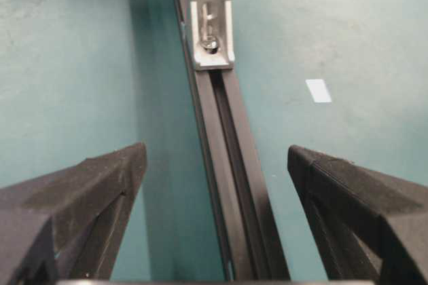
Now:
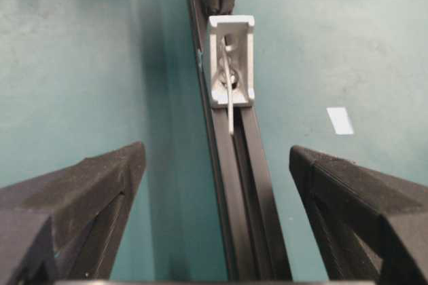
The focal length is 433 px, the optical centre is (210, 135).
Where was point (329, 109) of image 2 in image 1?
[307, 81]
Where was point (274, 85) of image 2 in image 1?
[255, 60]
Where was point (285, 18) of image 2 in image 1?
[265, 3]
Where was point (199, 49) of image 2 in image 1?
[182, 21]
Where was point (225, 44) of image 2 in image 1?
[206, 13]
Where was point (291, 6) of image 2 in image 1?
out of view
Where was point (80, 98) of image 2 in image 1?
[72, 73]
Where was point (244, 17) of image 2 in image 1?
out of view
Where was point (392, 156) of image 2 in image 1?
[368, 121]
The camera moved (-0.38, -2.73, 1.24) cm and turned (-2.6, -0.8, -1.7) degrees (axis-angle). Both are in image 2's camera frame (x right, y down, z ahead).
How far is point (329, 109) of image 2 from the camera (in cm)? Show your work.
Same point in image 1: (307, 81)
Lens distortion: small
Corrected for the turn = (307, 81) rotated by (2.6, 0.8, 1.7) degrees = (316, 64)
Disparity in y = 64 − 109 = -45 px
Pixels from centre = 64 − 135 = -71 px
Depth = (focal length × move down − pixels from centre × move ahead) / disparity = (433 × (-2.73) − (-71) × 1.24) / (-45) = (-1182.09 − (-88.04)) / (-45) = -1094.05 / (-45) = 24.3 cm
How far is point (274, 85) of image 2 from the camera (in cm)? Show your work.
Same point in image 1: (255, 60)
Lens distortion: small
Corrected for the turn = (255, 60) rotated by (2.6, 0.8, 1.7) degrees = (264, 41)
Disparity in y = 41 − 85 = -44 px
Pixels from centre = 41 − 135 = -94 px
Depth = (focal length × move down − pixels from centre × move ahead) / disparity = (433 × (-2.73) − (-94) × 1.24) / (-44) = (-1182.09 − (-116.56)) / (-44) = -1065.53 / (-44) = 24.2 cm
